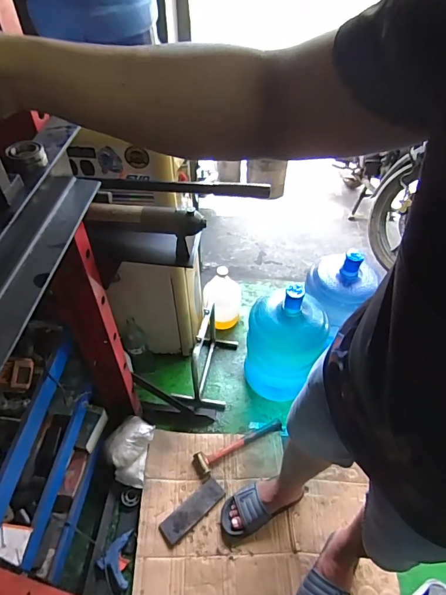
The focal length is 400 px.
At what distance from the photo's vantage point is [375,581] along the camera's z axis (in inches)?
43.72

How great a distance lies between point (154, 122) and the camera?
15.53 inches

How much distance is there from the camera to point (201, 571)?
1.131m

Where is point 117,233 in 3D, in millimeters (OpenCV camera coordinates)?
(-223, -136, 852)

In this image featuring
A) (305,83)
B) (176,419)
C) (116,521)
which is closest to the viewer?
(305,83)

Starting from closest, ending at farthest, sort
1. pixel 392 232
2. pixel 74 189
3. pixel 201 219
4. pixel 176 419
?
pixel 74 189 → pixel 201 219 → pixel 176 419 → pixel 392 232

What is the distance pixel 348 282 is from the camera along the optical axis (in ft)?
4.427

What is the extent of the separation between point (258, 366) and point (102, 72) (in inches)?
46.94

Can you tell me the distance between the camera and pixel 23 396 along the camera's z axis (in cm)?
85.7

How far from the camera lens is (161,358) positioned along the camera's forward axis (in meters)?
1.573

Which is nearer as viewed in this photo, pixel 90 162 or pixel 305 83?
pixel 305 83

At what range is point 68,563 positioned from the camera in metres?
1.136

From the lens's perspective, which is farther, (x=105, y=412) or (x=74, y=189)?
(x=105, y=412)

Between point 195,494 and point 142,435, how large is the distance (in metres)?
0.248

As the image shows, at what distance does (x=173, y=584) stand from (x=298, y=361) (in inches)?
28.19

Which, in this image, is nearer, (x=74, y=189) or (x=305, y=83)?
(x=305, y=83)

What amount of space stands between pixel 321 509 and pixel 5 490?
2.951ft

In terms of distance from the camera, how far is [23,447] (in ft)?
2.701

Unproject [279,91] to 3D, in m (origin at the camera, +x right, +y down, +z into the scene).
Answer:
(0.051, -0.186, 0.365)

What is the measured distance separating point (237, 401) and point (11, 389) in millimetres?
813

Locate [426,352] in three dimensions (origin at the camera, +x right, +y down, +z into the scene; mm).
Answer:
(163, 44, 321)

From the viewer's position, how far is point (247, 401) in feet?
4.857

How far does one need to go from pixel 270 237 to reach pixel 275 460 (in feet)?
4.496
